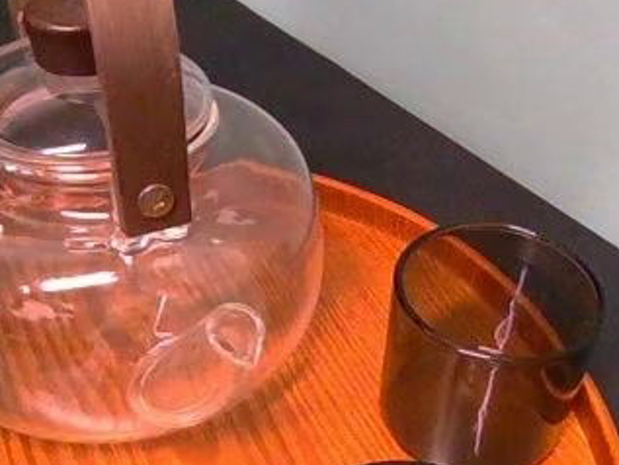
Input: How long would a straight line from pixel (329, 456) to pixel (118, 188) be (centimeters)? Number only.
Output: 11.4
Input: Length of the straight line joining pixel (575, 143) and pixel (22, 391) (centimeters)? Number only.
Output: 28.0
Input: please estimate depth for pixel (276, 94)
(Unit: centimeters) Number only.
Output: 48.0
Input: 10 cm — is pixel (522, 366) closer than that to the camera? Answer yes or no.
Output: no
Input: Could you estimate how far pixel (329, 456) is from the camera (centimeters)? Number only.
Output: 25.2
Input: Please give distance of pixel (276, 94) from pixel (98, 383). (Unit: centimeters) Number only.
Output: 28.8
